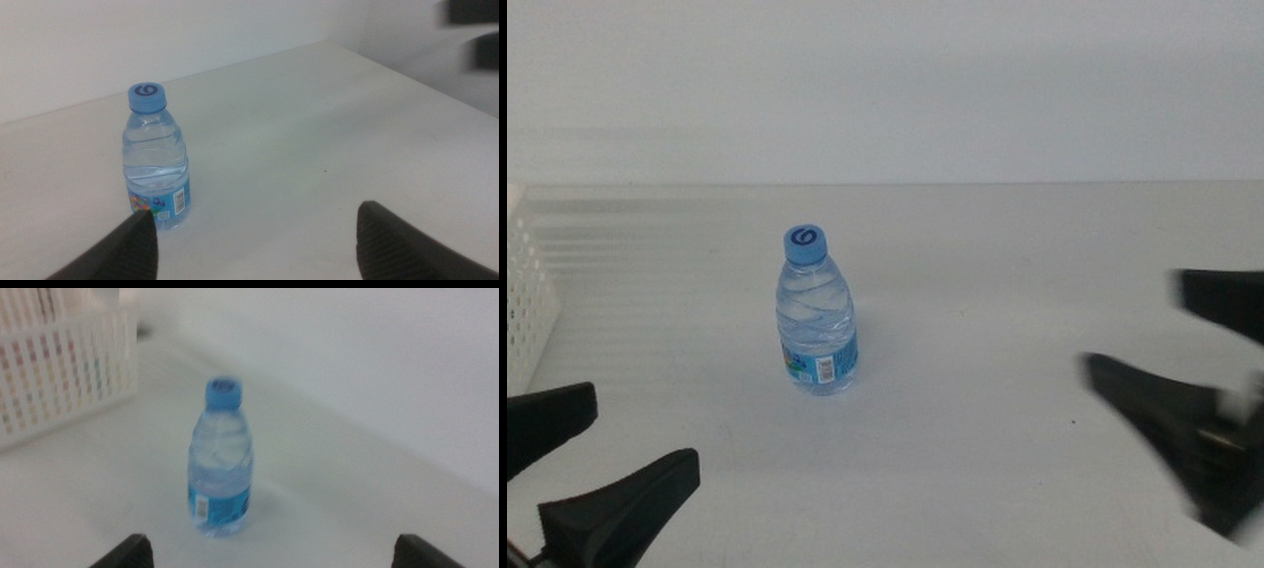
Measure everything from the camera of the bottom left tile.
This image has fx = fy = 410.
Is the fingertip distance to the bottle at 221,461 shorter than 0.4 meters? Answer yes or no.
yes

